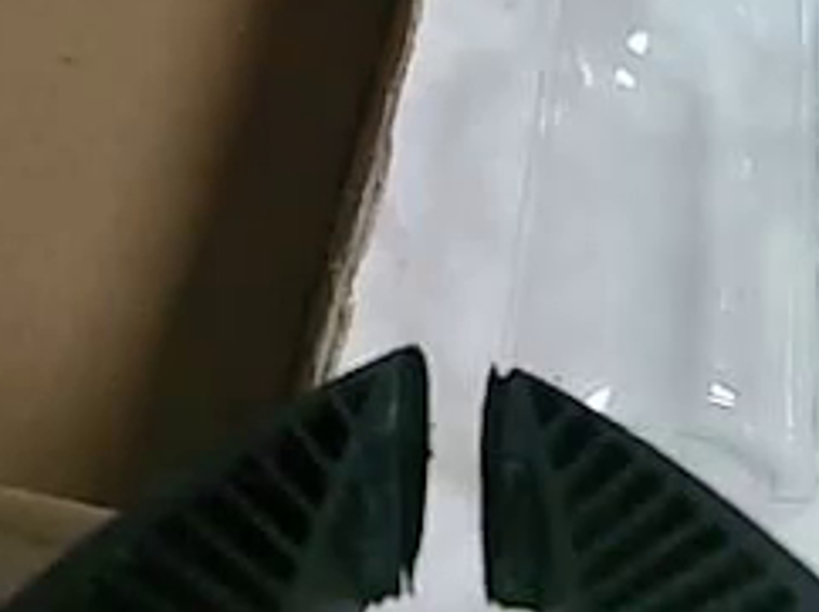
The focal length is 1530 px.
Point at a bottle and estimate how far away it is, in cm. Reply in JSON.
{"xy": [668, 278], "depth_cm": 23.3}
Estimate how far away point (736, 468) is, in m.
0.216
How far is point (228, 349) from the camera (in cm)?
20.8
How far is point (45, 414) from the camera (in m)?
0.199
